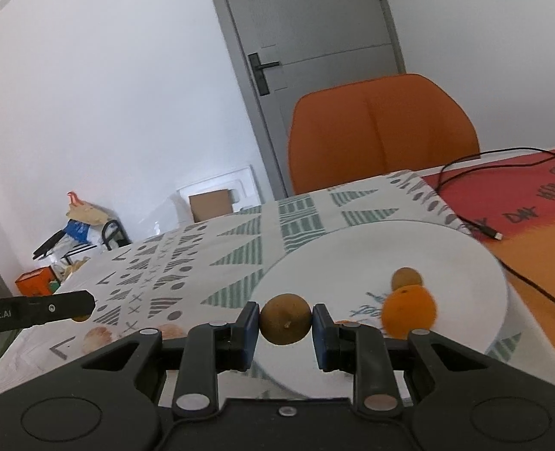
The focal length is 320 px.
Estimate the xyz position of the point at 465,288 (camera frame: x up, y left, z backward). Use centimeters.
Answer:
(-4.9, -14.8, -21.8)

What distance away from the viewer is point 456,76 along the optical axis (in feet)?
3.366

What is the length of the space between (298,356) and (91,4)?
215.3cm

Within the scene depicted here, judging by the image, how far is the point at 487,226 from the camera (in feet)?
1.049

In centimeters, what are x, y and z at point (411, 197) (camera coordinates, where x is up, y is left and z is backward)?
(4.0, -18.4, -41.5)

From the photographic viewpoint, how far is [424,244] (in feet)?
0.907

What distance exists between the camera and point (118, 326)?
13.74 inches

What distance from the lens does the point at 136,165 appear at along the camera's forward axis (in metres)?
1.768

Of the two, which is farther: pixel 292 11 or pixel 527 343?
pixel 292 11

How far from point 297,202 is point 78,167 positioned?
1843 mm

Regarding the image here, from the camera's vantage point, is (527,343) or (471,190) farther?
(471,190)

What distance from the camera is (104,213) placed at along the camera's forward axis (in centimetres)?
177.7

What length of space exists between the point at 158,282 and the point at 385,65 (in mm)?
1620

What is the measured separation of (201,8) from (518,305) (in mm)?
1821

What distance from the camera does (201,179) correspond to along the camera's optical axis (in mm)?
1802

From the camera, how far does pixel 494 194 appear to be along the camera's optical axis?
14.70 inches

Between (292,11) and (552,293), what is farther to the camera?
(292,11)

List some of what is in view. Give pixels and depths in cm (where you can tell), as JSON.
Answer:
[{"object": "small brown fruit", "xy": [406, 278]}, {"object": "brown round fruit", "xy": [285, 319], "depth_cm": 12.2}]
